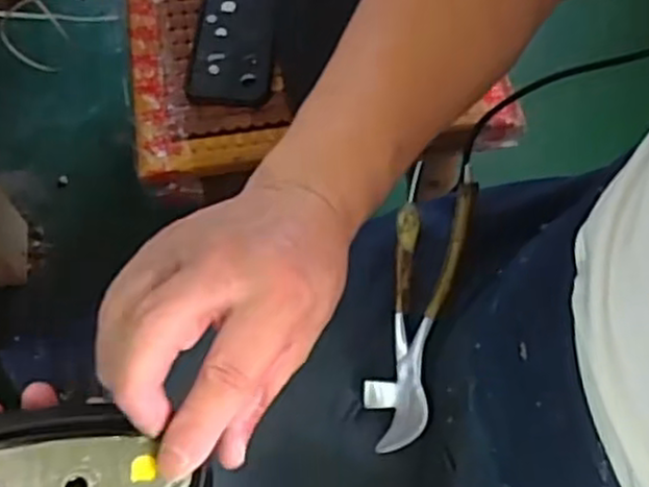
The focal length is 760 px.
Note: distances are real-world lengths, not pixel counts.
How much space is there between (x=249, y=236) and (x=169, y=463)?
95 millimetres

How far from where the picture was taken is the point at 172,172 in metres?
0.70

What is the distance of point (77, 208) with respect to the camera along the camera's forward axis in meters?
1.23

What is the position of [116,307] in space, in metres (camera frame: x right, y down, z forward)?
(-0.081, 0.025, 0.290)

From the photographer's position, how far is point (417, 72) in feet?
1.24

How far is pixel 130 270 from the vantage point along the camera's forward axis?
30.4cm

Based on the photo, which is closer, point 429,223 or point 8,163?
point 429,223

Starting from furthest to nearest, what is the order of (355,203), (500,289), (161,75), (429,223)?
(161,75) > (429,223) > (500,289) > (355,203)

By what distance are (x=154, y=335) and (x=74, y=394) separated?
0.36m

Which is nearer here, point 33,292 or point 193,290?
point 193,290

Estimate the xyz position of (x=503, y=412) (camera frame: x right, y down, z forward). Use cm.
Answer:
(9.5, 9.0, 41.3)

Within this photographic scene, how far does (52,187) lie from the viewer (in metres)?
1.22

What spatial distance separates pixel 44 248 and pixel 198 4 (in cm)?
57.1

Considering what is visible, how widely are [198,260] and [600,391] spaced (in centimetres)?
18.5

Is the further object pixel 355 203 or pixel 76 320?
pixel 76 320

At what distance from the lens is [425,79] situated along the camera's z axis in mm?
379

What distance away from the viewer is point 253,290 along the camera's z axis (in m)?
0.30

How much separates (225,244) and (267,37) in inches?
18.47

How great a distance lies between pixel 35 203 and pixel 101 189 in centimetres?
10.7

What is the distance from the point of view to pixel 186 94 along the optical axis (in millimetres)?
714

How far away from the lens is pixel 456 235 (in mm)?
520

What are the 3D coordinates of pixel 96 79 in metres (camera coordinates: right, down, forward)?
(-0.388, -0.278, 1.274)

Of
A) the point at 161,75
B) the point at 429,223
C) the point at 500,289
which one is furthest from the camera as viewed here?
the point at 161,75
